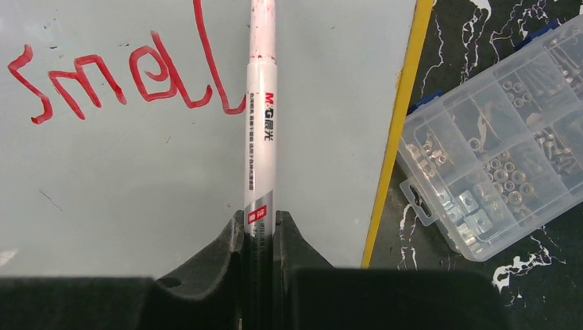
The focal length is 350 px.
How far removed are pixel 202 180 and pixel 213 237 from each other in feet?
0.18

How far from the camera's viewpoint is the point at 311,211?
21.3 cm

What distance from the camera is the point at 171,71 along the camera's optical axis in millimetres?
139

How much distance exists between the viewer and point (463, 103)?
0.979 ft

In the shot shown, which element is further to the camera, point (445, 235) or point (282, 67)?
point (445, 235)

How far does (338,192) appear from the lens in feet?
0.66

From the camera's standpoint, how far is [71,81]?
138 millimetres

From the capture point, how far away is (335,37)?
0.440 ft

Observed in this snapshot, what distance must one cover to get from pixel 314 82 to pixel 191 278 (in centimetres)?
10.1

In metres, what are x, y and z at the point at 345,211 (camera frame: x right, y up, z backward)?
(0.034, -0.029, -0.216)

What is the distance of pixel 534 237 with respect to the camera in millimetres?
326

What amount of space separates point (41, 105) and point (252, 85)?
4.02 inches

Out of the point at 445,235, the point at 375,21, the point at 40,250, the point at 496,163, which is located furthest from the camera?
the point at 445,235

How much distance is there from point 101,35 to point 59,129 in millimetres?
55

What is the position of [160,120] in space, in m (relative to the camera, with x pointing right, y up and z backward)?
(-0.060, 0.020, -0.156)

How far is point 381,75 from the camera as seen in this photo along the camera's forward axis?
0.484 feet

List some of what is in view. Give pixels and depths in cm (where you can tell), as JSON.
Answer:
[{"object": "white marker", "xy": [260, 126], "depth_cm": 10.7}, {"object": "clear parts box", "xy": [515, 134]}]

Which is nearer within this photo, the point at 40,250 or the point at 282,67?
the point at 282,67
